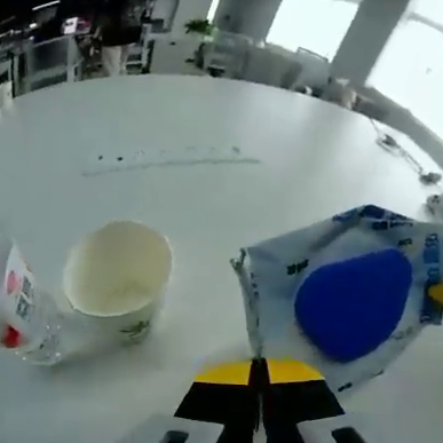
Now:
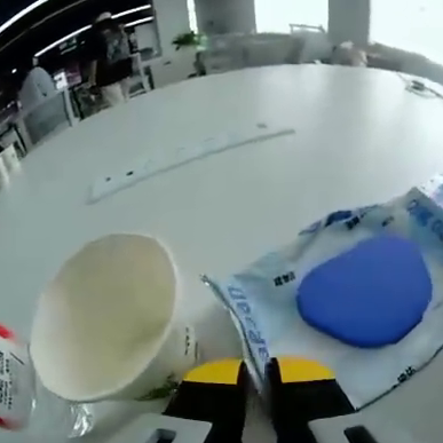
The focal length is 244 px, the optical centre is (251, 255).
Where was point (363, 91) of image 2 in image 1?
[339, 133]
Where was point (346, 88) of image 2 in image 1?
[326, 127]
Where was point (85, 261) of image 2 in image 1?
[107, 235]
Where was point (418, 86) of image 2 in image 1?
[389, 141]
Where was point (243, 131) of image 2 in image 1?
[221, 148]
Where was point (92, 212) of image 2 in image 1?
[82, 183]
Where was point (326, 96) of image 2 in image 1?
[302, 132]
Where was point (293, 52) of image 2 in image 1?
[291, 71]
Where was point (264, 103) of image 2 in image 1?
[247, 125]
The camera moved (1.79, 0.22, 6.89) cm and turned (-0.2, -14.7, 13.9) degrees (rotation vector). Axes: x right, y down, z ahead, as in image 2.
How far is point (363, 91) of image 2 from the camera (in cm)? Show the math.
Match in image 1: (339, 133)
Lens distortion: too large to triangulate
Depth by eye ≈ 49.1 cm
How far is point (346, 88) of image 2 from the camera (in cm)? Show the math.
Match in image 1: (326, 127)
Lens distortion: too large to triangulate
Depth by eye ≈ 49.4 cm
